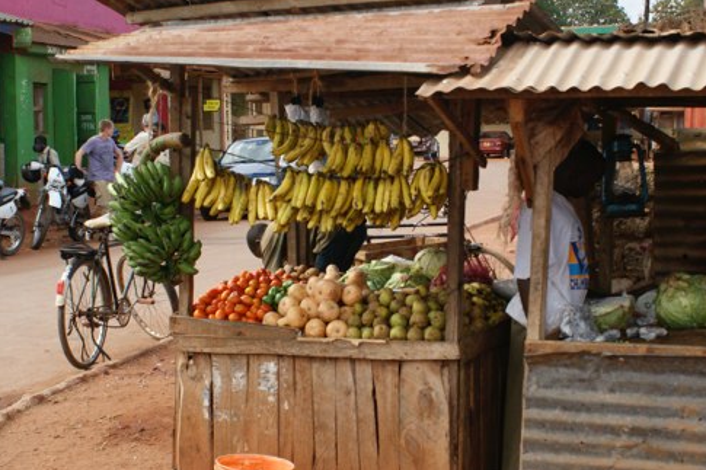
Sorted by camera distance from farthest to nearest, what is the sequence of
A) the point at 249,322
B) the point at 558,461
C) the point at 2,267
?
the point at 2,267, the point at 249,322, the point at 558,461

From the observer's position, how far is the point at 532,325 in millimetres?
5221

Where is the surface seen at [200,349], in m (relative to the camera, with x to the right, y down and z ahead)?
(-0.86, 0.65, 6.05)

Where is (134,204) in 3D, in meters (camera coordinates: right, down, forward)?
(-1.34, -0.19, 6.55)

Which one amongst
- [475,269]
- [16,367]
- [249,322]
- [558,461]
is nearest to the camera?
[558,461]

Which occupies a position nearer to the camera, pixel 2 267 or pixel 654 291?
pixel 654 291

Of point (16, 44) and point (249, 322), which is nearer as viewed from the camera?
point (249, 322)

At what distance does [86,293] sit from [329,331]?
150 inches

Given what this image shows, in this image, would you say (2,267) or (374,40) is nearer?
(374,40)

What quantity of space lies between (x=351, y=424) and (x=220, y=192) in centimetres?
158

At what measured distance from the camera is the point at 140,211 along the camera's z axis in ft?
21.6

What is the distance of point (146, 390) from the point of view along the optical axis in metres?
8.36

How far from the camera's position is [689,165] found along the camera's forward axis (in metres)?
7.91

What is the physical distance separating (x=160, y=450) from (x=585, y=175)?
323cm

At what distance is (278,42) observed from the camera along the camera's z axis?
5726 mm

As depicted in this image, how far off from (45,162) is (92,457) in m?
13.0

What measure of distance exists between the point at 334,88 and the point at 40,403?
334 cm

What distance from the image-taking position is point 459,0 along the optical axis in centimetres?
598

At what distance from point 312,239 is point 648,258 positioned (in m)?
3.00

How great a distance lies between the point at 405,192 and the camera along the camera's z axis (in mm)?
5838

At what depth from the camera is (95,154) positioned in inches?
661

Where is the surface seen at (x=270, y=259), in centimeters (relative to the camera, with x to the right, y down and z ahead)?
(-68, 20, 873)

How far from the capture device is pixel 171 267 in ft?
21.5
